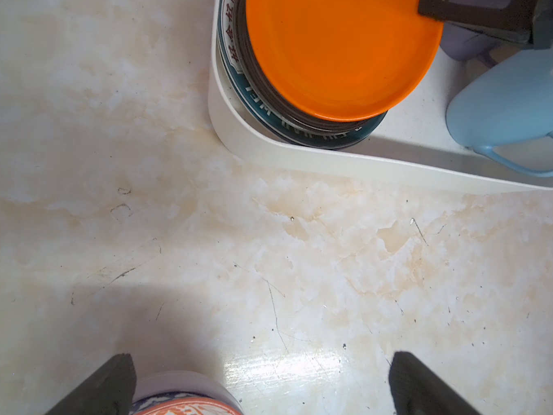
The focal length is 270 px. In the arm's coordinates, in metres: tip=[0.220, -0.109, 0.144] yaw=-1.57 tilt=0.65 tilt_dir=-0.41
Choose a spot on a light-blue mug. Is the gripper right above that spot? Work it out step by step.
Light-blue mug: pixel (545, 93)
Spot straight below the gripper: (206, 304)
Error right in the image ≈ 0.268 m
Error up in the image ≈ 0.163 m
Image right, in the arm's axes = (cos(yaw), sin(yaw)) = (cos(-1.57), sin(-1.57)) = (0.001, -1.000)
Image up, in the arm's axes = (-sin(yaw), cos(yaw)) = (1.000, 0.001)
Move = error right * image right + error up * image up = 0.268 * (0.001, -1.000) + 0.163 * (1.000, 0.001) = (0.163, -0.268) m
Goal = tip + move = (0.220, -0.109) + (0.163, -0.268) = (0.383, -0.377) m
Distance to move = sqrt(0.163^2 + (-0.268)^2) = 0.314 m
Lined up (within 0.02 m)? 0.314 >= 0.02, so no
